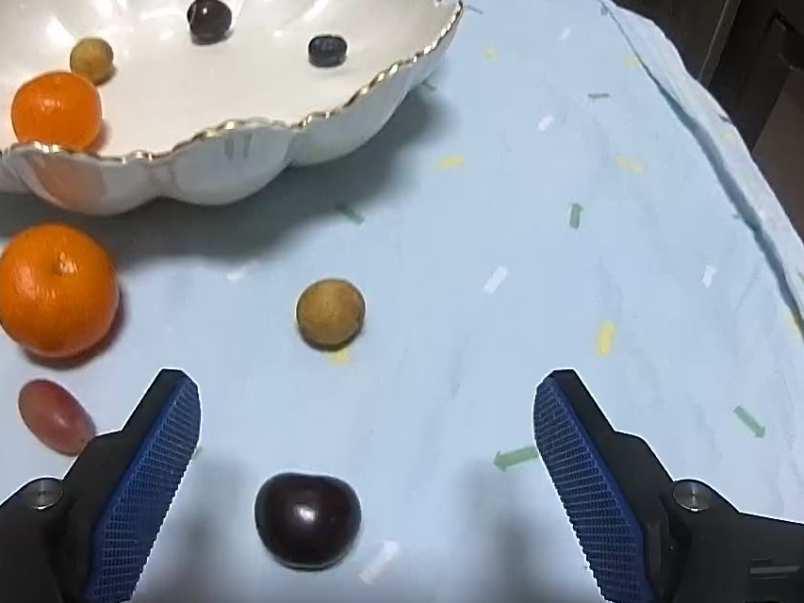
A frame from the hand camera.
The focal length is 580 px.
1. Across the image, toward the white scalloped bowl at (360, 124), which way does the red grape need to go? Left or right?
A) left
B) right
B
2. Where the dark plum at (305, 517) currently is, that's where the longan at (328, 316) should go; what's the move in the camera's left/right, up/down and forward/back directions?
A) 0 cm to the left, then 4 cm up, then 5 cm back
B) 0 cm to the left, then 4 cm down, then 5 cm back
B
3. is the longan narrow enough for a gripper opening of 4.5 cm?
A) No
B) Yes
B
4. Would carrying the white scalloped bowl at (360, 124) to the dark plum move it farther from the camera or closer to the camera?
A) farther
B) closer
B
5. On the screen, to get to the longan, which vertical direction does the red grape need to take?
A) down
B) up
B
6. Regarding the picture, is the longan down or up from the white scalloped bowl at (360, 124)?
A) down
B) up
A
